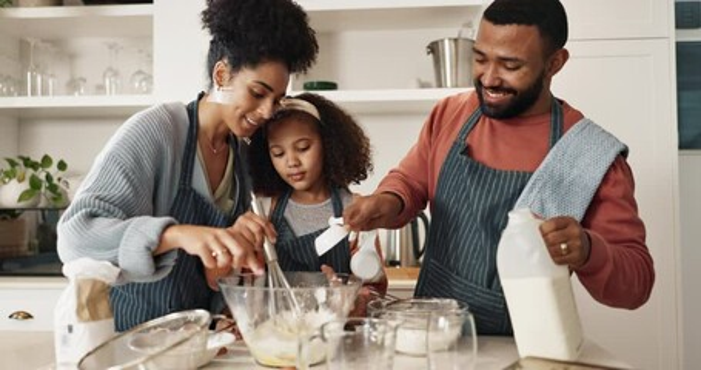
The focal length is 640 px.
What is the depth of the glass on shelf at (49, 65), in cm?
261.9
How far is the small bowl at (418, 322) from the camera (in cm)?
84.6
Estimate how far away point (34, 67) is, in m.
2.54
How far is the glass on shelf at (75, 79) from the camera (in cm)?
262.9
